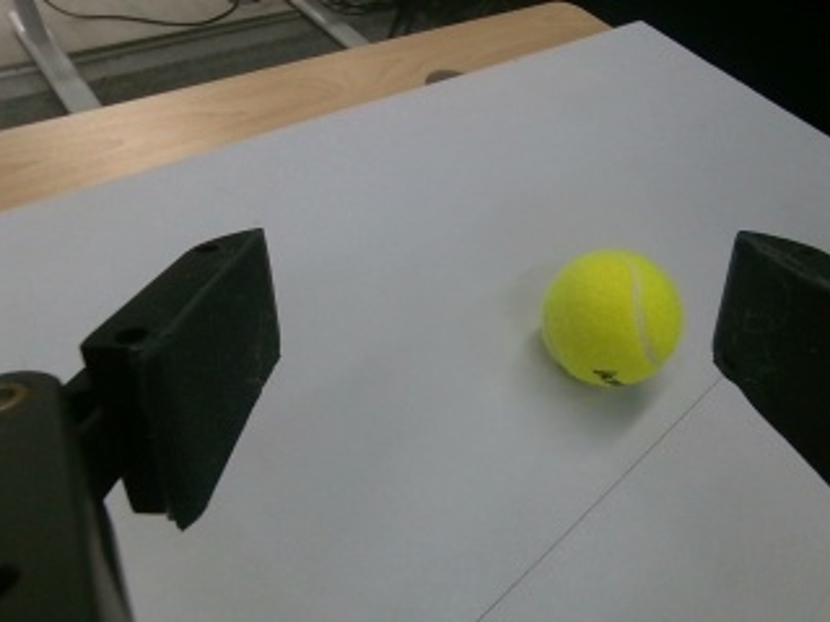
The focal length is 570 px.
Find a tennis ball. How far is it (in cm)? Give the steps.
Position in the image: (613, 312)
Endpoints: (543, 317), (680, 317)
Apparent size = 680 - 543 = 137 px
Physical size ≈ 6.2 cm
Depth = focal length * physical size / apparent size = 570 * 6.2 / 137 = 25.8 cm
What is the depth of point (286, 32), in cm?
176.9
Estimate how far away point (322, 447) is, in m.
0.24
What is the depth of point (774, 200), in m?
0.43
